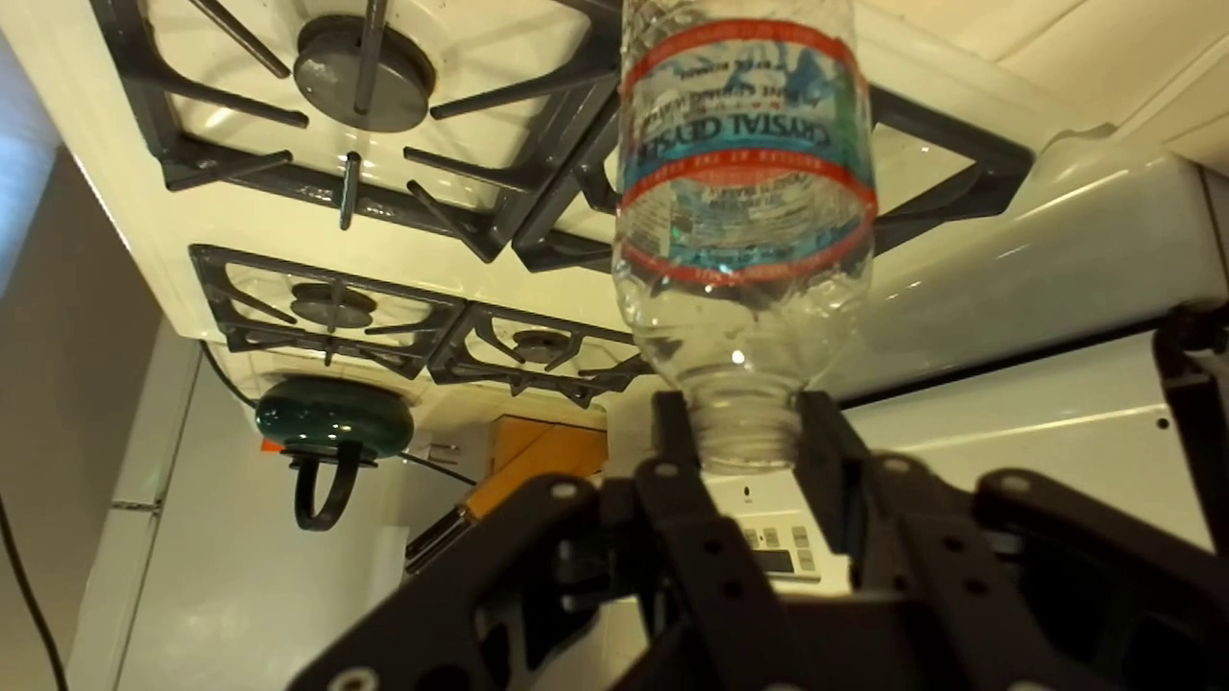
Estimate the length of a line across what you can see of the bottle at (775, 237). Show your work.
Actual span ≈ 5.8 cm
Endpoints: (616, 237), (871, 237)
Apparent span = 871 - 616 = 255 px
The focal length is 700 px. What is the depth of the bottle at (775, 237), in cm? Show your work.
Depth = focal length * actual span / apparent span = 700 * 5.8 / 255 = 15.9 cm
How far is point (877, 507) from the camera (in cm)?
11.7
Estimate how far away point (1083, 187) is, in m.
0.376
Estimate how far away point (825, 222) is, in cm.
15.3
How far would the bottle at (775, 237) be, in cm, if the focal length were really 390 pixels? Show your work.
Depth = focal length * actual span / apparent span = 390 * 5.8 / 255 = 8.9 cm
